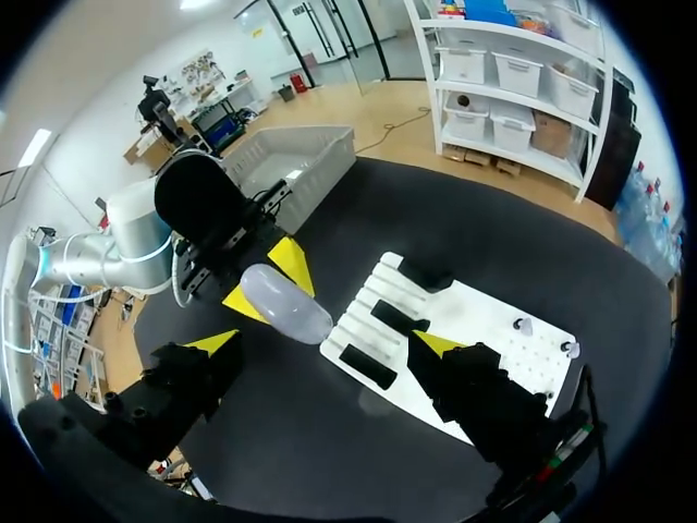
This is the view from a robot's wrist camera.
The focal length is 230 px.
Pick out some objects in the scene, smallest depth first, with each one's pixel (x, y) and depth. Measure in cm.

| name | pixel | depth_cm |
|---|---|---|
| white plastic rack board | [431, 313] | 24.0 |
| white storage box | [312, 159] | 51.9 |
| white storage box | [469, 122] | 109.7 |
| cardboard box | [512, 168] | 110.9 |
| cardboard box | [451, 151] | 139.8 |
| red trash can | [296, 80] | 335.1 |

